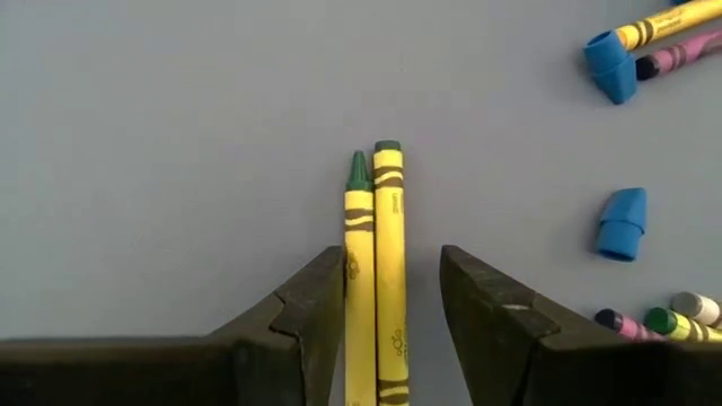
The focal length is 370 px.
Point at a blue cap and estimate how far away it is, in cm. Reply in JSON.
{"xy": [623, 221], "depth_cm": 11.5}
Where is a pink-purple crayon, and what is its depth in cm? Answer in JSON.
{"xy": [678, 55], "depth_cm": 12.6}
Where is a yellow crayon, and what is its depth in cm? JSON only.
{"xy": [387, 157], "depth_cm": 11.2}
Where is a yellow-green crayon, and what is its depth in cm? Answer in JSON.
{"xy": [359, 186], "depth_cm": 11.1}
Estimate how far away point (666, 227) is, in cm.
12.4
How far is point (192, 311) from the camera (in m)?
0.107
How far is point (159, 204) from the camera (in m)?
0.111
